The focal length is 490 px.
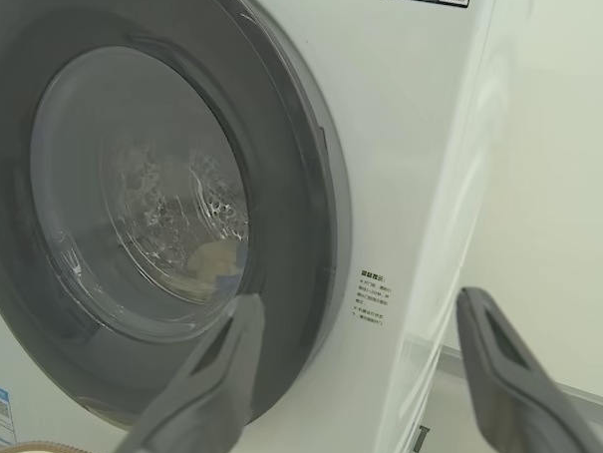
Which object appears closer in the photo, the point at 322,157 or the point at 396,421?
the point at 322,157

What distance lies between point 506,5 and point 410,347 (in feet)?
1.043

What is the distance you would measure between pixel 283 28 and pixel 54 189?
35.4 centimetres

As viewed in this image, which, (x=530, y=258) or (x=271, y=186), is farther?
(x=530, y=258)

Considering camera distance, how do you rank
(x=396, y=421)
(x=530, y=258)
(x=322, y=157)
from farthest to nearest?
(x=530, y=258), (x=396, y=421), (x=322, y=157)

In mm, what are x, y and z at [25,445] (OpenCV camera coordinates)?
(-332, 265, 626)

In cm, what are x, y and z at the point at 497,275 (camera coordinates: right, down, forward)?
(42.1, 10.5, 101.9)

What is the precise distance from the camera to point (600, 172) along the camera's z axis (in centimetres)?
89.2

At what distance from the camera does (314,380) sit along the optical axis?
0.479 metres

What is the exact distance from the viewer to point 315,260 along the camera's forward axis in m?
0.411

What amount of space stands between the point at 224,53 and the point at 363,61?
0.108 metres

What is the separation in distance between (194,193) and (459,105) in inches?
11.52

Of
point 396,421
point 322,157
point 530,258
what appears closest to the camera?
point 322,157

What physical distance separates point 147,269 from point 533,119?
2.465 ft

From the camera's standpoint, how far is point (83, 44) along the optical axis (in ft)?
1.611

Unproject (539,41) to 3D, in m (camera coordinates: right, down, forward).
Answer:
(0.444, -0.348, 0.882)

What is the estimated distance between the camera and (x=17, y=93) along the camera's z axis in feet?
1.810

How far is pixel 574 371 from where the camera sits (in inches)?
39.43

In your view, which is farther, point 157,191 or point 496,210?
point 496,210

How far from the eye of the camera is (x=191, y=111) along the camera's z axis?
490 millimetres

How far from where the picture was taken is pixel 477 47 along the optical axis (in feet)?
1.156

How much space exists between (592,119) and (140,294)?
2.740 ft

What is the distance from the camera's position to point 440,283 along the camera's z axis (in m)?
0.508
